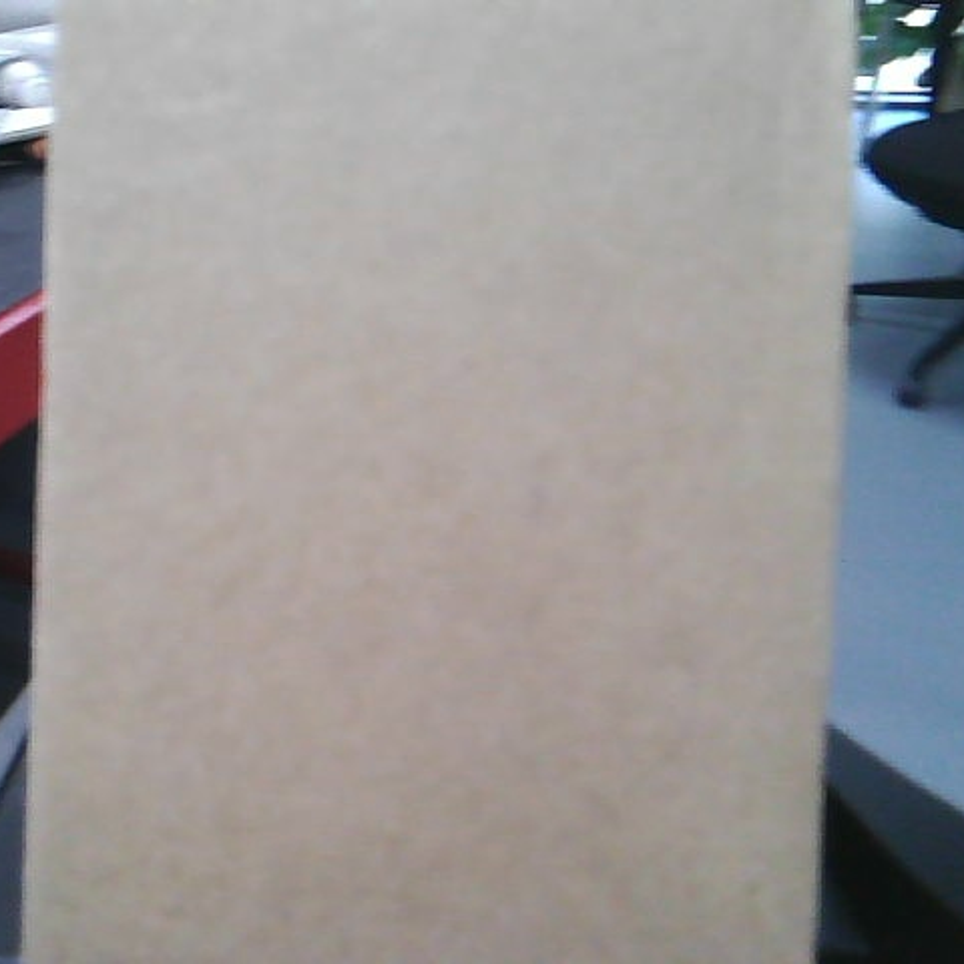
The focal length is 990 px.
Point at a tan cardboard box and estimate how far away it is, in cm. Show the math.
Pixel: (436, 485)
Edges: (39, 470), (836, 493)
Span in the image = √((836 - 39)² + (493 - 470)²) = 797 px
Real span ≈ 5.4 cm
Distance from the camera = focal length × real span / span in the image = 990 × 5.4 / 797 = 6.7 cm
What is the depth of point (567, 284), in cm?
6.7
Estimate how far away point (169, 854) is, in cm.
6.8
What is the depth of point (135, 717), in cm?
6.8
